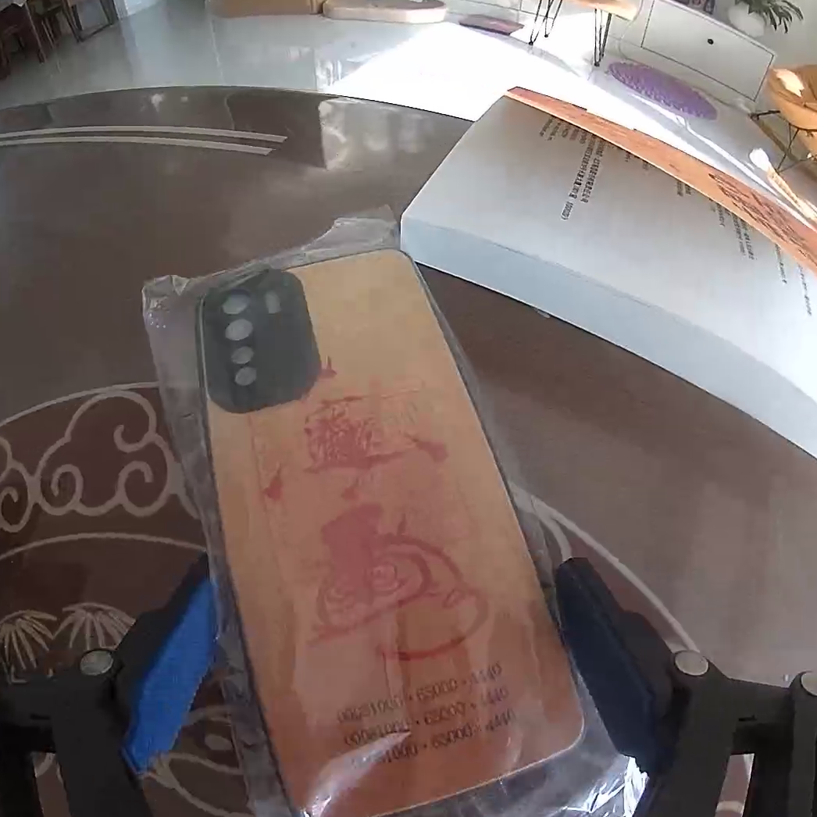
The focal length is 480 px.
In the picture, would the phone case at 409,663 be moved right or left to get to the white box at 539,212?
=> Right
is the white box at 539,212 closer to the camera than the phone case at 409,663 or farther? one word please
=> Farther
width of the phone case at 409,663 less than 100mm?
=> Yes
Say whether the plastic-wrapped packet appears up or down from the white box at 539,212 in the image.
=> Down
